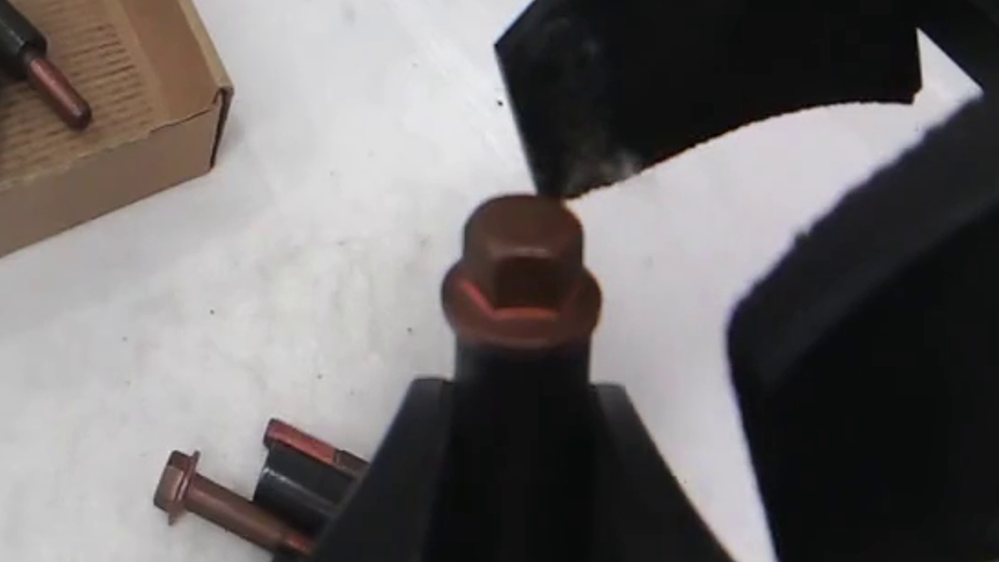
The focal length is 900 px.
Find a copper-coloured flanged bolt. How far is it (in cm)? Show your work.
Location: (518, 291)
Opposite edges: (522, 196), (522, 348)
Apparent span = 348 - 196 = 152 px
Real span ≈ 1.6 cm
Depth = focal length · real span / apparent span = 900 · 1.6 / 152 = 9.5 cm
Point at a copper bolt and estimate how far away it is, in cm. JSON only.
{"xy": [185, 489], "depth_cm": 26.1}
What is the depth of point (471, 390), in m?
0.094
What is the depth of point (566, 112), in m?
0.129
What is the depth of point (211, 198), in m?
0.331
